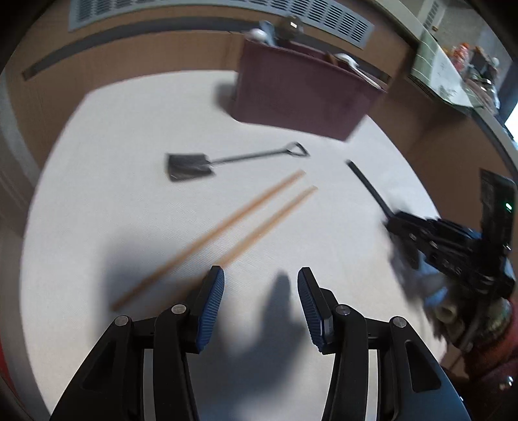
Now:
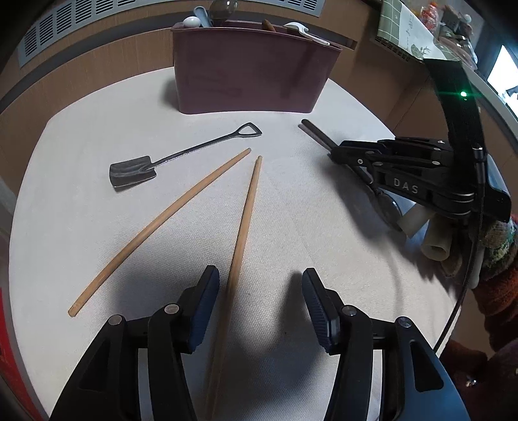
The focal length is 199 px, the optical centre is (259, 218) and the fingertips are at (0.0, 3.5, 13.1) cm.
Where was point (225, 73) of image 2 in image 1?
[284, 93]
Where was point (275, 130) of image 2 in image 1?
[319, 155]
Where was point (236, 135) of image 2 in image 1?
[287, 153]
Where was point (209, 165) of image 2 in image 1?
[265, 177]
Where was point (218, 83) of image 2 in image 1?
[275, 100]
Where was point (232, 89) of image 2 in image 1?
[285, 108]
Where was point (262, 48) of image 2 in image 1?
[320, 77]
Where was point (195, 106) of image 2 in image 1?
[249, 116]
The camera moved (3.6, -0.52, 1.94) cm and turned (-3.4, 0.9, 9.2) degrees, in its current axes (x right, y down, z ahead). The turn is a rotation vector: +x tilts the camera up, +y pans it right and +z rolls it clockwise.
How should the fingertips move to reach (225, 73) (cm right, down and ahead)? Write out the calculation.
In image 1: (284, 93)
Lens distortion: too large to triangulate
Depth by eye ≈ 16.2 cm
Right of the camera ≈ -3.5 cm
Down from the camera ≈ -14.8 cm
From the fingertips = (right, down, depth) - fingertips = (-3.5, -14.8, 16.2) - (0.0, 3.5, 13.1) = (-3.5, -18.3, 3.1) cm
Between the fingers? no
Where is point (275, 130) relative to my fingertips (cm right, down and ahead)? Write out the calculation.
In image 1: (319, 155)
Lens distortion: small
Corrected for the turn = (319, 155) rotated by (3.4, -0.9, -9.2) degrees = (305, 133)
Shift in x = 305 - 275 = 30 px
Pixels from centre = 305 - 259 = 46 px
Depth = (focal length × move right - pixels from centre × move ahead) / shift = (199 × 3.6 - 46 × 1.94) / 30 = (716.4 - 89.24) / 30 = 627.16 / 30 = 20.9 cm
Right of the camera ≈ 1.9 cm
Down from the camera ≈ -9.9 cm
From the fingertips = (right, down, depth) - fingertips = (1.9, -9.9, 20.9) - (0.0, 3.5, 13.1) = (1.9, -13.4, 7.8) cm
Between the fingers? no
